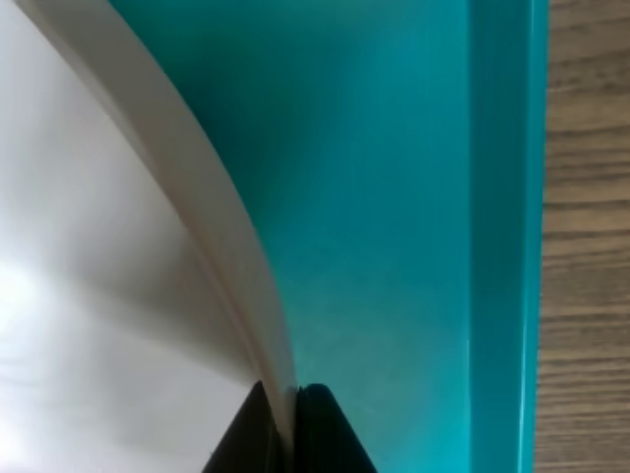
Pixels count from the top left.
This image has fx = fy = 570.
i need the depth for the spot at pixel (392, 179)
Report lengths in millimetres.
174

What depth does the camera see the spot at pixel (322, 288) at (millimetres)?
185

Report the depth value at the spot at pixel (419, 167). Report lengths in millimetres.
173

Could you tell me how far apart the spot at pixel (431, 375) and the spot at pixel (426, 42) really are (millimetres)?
107

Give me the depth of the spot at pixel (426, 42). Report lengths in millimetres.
162

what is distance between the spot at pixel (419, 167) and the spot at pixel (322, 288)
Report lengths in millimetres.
49

